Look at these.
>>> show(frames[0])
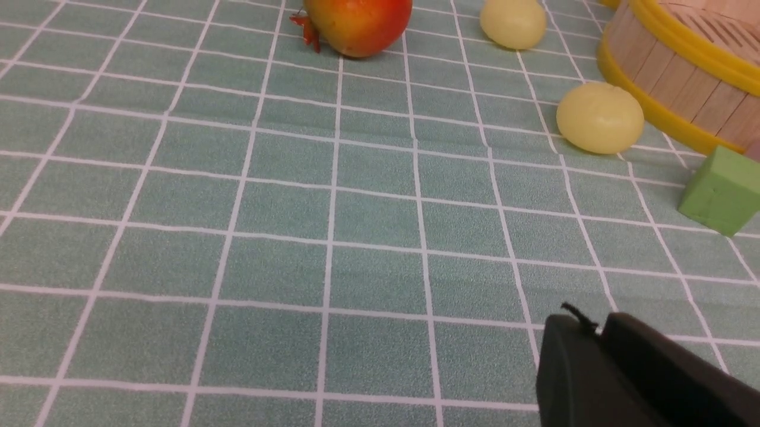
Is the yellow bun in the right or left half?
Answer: right
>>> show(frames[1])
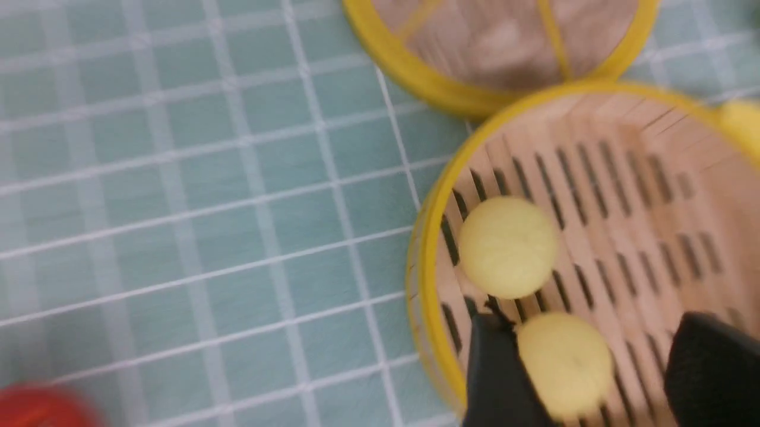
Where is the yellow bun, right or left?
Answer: right
